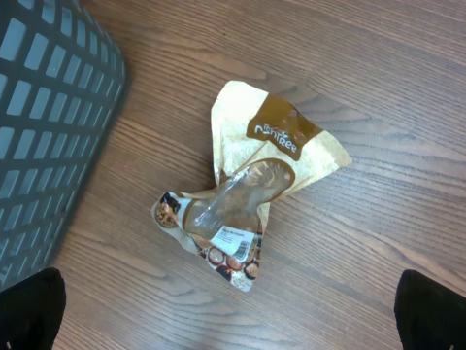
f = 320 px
Centering the claw on the grey basket at (21, 76) means moving it 15 centimeters left and 4 centimeters up.
Moving straight along its axis, the tool tip reaches the level of the grey basket at (21, 76) after 17 centimeters.
Along the tool axis, the brown snack bag at (276, 154) sits beyond the tool tip by 23 centimeters.
